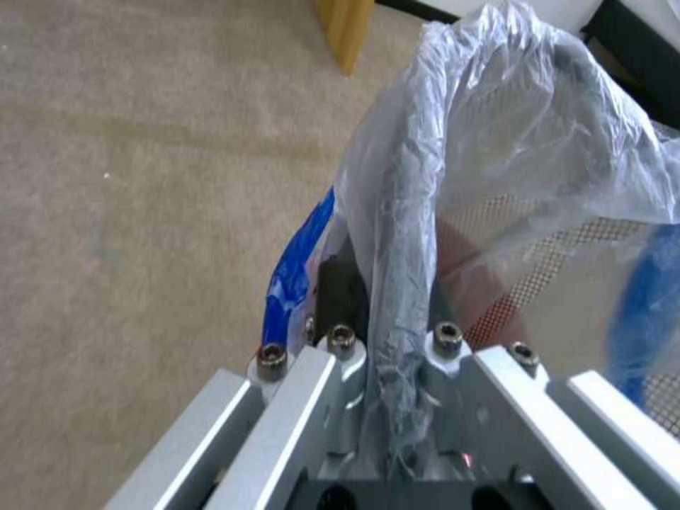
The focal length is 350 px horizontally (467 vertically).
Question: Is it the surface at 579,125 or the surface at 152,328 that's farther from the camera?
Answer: the surface at 152,328

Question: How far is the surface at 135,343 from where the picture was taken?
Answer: 46.1 centimetres

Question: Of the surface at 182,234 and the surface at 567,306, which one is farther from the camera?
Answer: the surface at 182,234

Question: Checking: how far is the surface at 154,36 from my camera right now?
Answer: 79.0 centimetres

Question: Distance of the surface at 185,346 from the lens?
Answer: 48.3 centimetres

